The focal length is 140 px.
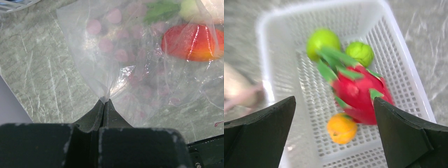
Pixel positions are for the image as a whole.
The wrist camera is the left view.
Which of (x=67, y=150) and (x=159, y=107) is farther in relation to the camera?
(x=159, y=107)

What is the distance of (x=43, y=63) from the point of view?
30.2 centimetres

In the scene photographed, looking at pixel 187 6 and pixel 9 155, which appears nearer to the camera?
pixel 9 155

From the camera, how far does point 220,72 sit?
266 millimetres

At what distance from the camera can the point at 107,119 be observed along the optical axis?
0.088m

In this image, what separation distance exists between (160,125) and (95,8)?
283mm

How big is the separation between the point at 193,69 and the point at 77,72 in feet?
0.784

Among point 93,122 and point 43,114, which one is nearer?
point 93,122

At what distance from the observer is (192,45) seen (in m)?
0.228

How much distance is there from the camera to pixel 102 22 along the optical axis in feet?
0.850

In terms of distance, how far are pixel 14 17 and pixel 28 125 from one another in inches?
13.26

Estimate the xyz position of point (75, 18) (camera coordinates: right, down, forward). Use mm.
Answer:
(-70, -130, 264)

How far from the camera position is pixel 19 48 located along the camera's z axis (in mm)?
298

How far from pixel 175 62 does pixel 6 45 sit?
35.8 centimetres

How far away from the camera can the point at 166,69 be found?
271mm

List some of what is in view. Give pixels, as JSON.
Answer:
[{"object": "film", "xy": [105, 99]}]

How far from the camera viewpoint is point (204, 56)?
9.11 inches

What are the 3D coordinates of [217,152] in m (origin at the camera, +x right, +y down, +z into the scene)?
(0.249, 0.158, 0.318)
